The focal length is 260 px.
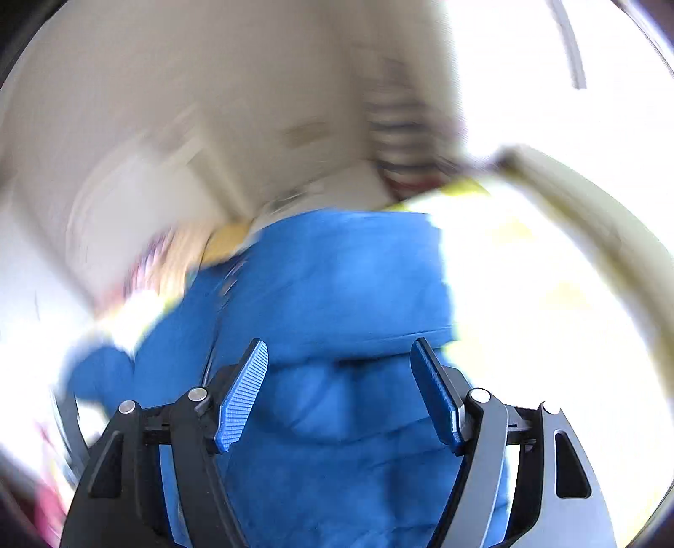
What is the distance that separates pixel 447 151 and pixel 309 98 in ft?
2.429

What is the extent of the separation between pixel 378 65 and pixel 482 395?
28.37 inches

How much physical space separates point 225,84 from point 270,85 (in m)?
0.182

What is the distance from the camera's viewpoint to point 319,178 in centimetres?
99.3

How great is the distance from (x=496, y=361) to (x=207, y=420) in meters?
0.174

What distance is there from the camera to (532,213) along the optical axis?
0.224m

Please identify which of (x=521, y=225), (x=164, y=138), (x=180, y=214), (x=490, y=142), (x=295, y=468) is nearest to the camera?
(x=295, y=468)

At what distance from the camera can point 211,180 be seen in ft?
3.076

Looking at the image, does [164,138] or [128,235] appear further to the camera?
[128,235]

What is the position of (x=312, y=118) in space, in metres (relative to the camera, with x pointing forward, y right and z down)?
(0.842, -0.100, -0.606)

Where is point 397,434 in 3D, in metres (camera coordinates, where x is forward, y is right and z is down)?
(0.129, 0.034, 0.090)

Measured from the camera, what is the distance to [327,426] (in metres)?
0.146

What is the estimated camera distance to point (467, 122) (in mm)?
262

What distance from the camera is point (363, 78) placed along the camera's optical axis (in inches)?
21.64

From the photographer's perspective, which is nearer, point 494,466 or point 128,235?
point 494,466

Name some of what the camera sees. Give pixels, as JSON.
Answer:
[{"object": "jacket", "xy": [346, 287]}]

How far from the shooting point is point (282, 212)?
0.889 meters

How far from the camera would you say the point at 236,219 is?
105.8 cm
